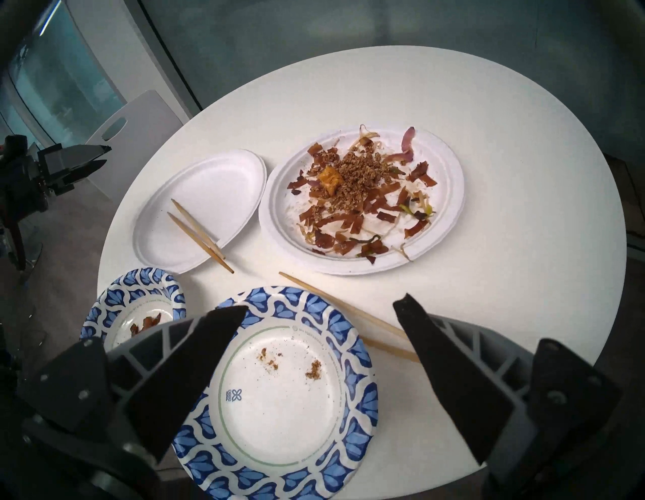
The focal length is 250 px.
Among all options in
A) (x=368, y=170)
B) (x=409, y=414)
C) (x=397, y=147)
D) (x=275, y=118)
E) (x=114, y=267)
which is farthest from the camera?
(x=275, y=118)

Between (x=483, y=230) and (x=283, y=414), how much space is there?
10.61 inches

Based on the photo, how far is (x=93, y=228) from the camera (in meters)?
1.959

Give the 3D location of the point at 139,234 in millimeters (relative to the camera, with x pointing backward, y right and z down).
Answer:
(-375, -296, -16)

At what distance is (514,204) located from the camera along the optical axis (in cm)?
25.4

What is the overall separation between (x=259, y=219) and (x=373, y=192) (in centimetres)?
14.9

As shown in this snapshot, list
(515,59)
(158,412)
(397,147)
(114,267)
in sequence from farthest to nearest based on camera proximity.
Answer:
(515,59), (114,267), (397,147), (158,412)

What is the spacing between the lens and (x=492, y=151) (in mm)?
305

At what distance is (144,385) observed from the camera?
56 millimetres

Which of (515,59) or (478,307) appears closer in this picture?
(478,307)

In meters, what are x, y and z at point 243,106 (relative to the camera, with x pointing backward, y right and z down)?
(-0.572, -0.186, -0.338)

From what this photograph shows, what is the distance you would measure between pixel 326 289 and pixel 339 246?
0.052m

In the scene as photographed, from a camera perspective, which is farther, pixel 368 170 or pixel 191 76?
pixel 191 76

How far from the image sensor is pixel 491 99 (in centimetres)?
36.8

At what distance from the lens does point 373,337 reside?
22.0 cm

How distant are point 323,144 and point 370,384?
0.336 meters

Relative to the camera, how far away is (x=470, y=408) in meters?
0.060

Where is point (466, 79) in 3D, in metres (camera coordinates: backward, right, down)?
(-0.419, 0.287, -0.322)

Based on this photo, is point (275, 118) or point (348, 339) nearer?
point (348, 339)

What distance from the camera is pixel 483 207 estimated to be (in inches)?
10.36

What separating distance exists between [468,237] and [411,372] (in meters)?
0.150

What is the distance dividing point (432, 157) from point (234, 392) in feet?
1.160

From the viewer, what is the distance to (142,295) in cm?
30.0
